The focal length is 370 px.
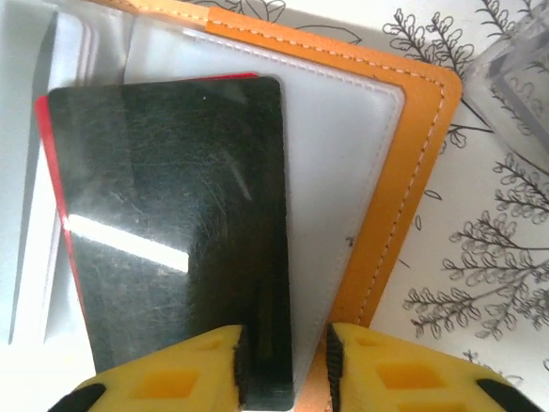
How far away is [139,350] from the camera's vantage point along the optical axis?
0.307 ft

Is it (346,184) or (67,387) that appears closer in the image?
(346,184)

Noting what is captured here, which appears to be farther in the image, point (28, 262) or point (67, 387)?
point (67, 387)

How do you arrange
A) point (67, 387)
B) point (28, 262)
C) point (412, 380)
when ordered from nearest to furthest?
1. point (412, 380)
2. point (28, 262)
3. point (67, 387)

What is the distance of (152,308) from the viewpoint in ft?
0.30

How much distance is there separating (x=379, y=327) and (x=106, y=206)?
0.08m

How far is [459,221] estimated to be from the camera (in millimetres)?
93

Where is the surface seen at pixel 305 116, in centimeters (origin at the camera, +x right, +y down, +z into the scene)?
(0.7, -2.0, 8.1)

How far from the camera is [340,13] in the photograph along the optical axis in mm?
87

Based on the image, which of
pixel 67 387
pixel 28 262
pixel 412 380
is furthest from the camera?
pixel 67 387

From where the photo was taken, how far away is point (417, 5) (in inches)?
3.32

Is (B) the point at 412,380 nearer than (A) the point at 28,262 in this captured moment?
Yes

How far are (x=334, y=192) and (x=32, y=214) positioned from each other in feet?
0.24

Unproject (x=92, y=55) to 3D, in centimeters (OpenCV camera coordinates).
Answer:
(-4.2, -3.5, 8.4)

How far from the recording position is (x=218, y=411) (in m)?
0.06

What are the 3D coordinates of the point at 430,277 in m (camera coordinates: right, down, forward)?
(0.041, 0.019, 0.097)

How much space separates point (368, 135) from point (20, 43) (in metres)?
0.08

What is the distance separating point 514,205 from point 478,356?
4.2 cm

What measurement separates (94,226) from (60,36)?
0.145 feet

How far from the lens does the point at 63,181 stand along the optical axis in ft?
0.29

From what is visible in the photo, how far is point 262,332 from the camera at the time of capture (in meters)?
0.09

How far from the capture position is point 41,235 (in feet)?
0.30

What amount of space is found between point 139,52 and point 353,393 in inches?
3.35
